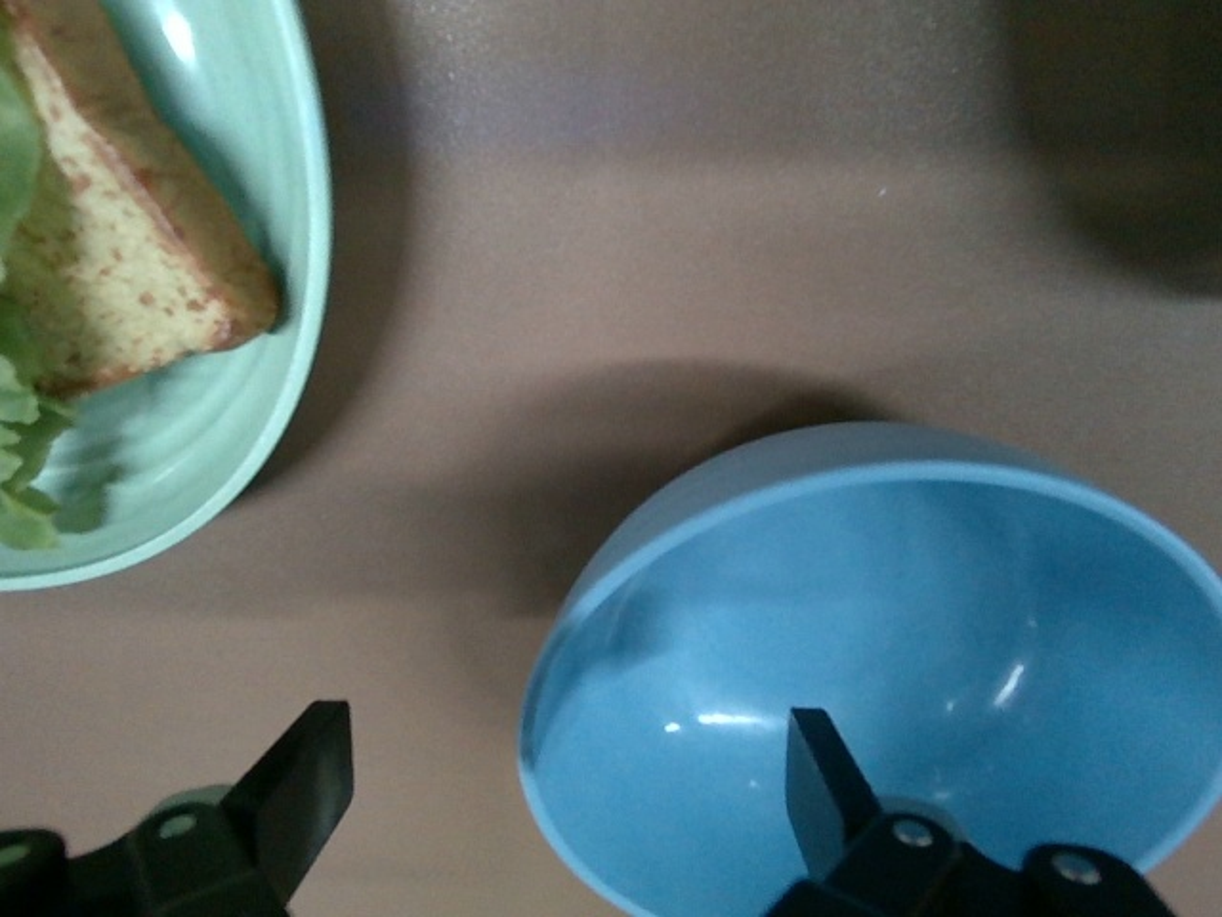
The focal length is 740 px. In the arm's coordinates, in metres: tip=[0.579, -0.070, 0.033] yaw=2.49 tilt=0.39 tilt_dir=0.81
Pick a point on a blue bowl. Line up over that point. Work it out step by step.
Blue bowl: at (1003, 635)
Spot straight below the gripper: (570, 746)
Error right in the picture ≈ 0.100 m
Error up in the picture ≈ 0.015 m
Picture right, in the arm's axes = (cos(yaw), sin(yaw)) = (cos(2.49), sin(2.49)) = (-0.795, 0.606)
Picture up, in the arm's axes = (-sin(yaw), cos(yaw)) = (-0.606, -0.795)
Move = error right × picture right + error up × picture up = 0.100 × (-0.795, 0.606) + 0.015 × (-0.606, -0.795) = (-0.089, 0.049) m
Goal = tip + move = (0.579, -0.070) + (-0.089, 0.049) = (0.490, -0.021) m
Length of the move = √((-0.089)² + 0.049²) = 0.102 m
Lined up already (within 0.02 m)? 0.102 ≥ 0.02, so no
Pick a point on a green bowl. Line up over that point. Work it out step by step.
Green bowl: at (159, 453)
Spot straight below the gripper: (570, 746)
Error right in the picture ≈ -0.096 m
Error up in the picture ≈ 0.058 m
Picture right, in the arm's axes = (cos(yaw), sin(yaw)) = (cos(2.49), sin(2.49)) = (-0.795, 0.606)
Picture up, in the arm's axes = (-sin(yaw), cos(yaw)) = (-0.606, -0.795)
Move = error right × picture right + error up × picture up = -0.096 × (-0.795, 0.606) + 0.058 × (-0.606, -0.795) = (0.041, -0.104) m
Goal = tip + move = (0.579, -0.070) + (0.041, -0.104) = (0.620, -0.174) m
Length of the move = √(0.041² + (-0.104)²) = 0.112 m
Lined up already (within 0.02 m)? 0.112 ≥ 0.02, so no
